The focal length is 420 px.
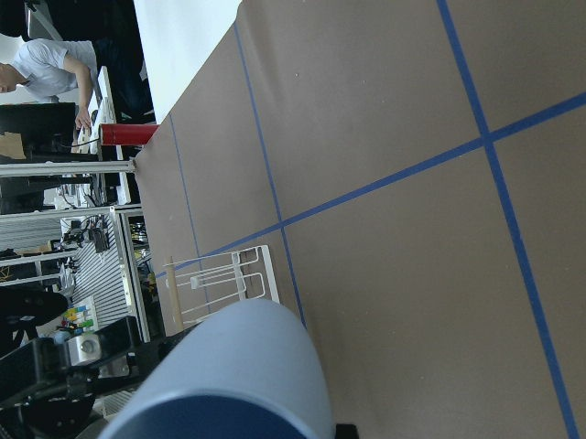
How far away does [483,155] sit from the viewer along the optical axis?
1.413 ft

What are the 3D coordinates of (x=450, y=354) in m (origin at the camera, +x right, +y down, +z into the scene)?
(0.183, 0.159, 0.490)

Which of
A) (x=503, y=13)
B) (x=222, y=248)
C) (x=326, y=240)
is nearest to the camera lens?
(x=503, y=13)

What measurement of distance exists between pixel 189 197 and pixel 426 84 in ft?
2.440

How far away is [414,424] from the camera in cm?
54.8

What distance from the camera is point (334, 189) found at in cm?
62.3

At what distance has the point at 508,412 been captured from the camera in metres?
0.439

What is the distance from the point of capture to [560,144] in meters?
0.372

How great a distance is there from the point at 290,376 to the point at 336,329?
0.542 m

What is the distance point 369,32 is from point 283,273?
42.2 centimetres

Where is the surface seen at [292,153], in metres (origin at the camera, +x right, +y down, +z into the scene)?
(-0.001, -0.107, 0.697)

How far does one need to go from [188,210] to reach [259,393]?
1.021m

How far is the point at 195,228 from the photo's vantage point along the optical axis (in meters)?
1.074

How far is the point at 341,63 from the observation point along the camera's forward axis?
580mm

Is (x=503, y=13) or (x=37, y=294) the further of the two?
(x=503, y=13)

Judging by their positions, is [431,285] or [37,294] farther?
[431,285]

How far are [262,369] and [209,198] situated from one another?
0.882 m

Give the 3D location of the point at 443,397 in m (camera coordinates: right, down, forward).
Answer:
(0.180, 0.215, 0.506)

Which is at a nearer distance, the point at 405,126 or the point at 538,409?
the point at 538,409

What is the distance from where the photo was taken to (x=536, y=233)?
1.305 feet

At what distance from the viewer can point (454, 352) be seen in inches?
19.15

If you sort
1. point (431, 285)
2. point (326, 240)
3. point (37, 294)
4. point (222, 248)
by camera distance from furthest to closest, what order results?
point (222, 248) → point (326, 240) → point (431, 285) → point (37, 294)

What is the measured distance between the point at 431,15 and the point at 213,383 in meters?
0.467
